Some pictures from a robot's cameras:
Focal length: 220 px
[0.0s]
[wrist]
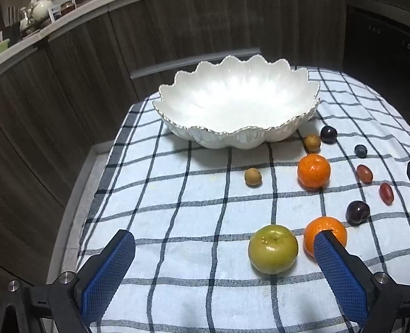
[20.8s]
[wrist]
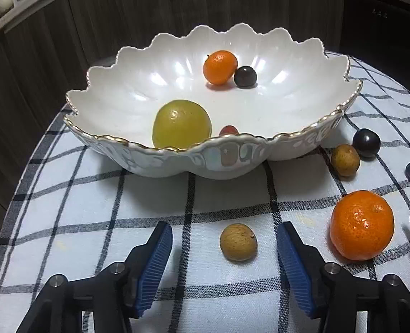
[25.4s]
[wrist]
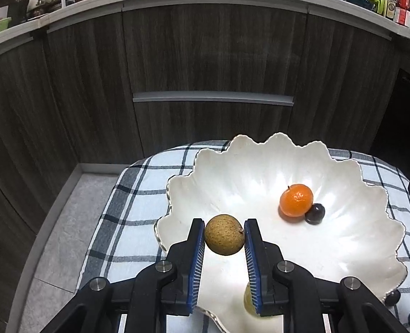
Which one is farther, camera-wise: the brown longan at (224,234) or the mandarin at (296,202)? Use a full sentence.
Comparing how far the brown longan at (224,234) and the mandarin at (296,202) are from the camera, the farther is the mandarin.
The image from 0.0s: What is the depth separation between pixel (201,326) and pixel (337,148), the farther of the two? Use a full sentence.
Pixel (337,148) is farther from the camera than pixel (201,326) by 4.9 inches.
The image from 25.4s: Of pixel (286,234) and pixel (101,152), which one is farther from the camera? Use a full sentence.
Ranking pixel (101,152) and pixel (286,234) by depth, the farther comes out as pixel (101,152).
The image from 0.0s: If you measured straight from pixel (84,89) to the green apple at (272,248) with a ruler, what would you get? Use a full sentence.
As the crow flies, pixel (84,89) to the green apple at (272,248) is 43.3 inches.
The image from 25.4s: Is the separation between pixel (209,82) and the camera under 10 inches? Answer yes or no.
No.
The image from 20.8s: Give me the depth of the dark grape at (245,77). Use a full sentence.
From the lens, the dark grape at (245,77) is about 9.7 inches away.
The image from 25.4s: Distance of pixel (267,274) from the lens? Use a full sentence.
From the lens, pixel (267,274) is about 2.7 inches away.
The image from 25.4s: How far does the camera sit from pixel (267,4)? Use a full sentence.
Pixel (267,4) has a depth from the camera of 20.2 inches.
